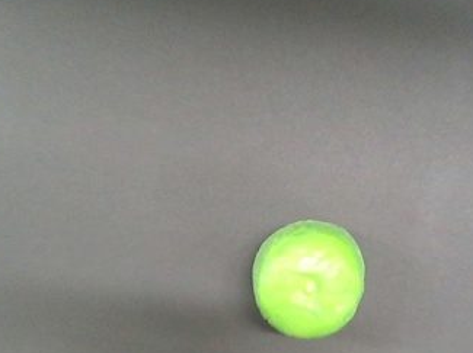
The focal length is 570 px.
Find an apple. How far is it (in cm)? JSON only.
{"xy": [310, 281], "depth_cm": 32.4}
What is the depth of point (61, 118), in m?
0.388
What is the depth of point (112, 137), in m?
0.388
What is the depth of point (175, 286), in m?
0.398
